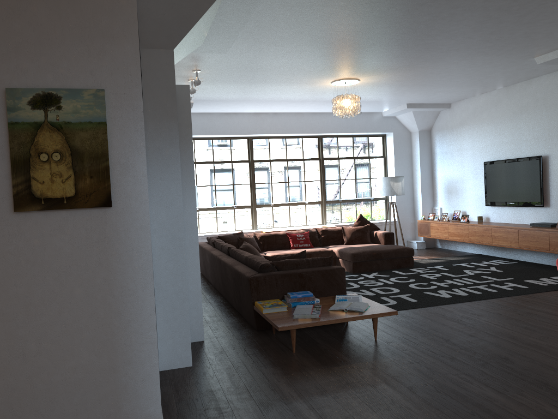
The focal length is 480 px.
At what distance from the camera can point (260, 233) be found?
883 centimetres

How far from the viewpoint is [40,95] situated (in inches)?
93.5

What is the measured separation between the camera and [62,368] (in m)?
2.45

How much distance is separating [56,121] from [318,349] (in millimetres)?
2815

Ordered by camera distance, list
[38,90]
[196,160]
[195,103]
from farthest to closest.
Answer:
1. [196,160]
2. [195,103]
3. [38,90]

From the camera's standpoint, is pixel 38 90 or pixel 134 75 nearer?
pixel 38 90

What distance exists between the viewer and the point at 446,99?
924cm

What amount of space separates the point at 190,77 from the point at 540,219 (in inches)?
232

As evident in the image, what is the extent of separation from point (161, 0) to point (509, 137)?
269 inches

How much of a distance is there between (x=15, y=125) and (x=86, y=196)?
1.54ft

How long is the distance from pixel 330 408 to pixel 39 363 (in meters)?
1.71

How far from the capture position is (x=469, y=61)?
256 inches

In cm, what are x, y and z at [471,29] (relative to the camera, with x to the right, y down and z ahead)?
(205, -191, 514)

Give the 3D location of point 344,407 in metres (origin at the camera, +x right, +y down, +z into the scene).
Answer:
(0.41, 1.24, 3.03)

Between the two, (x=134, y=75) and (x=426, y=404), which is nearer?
(x=134, y=75)

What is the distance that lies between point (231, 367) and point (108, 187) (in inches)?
78.4

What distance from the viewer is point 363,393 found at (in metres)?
3.22

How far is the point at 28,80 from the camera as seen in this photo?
2386 mm

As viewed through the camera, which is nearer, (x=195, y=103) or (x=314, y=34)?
(x=314, y=34)

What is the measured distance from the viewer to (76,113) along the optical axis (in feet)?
7.95

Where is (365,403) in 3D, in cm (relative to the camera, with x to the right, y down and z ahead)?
(55, 123, 307)

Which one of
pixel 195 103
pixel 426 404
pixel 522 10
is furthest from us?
pixel 195 103

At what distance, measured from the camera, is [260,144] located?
1010 cm
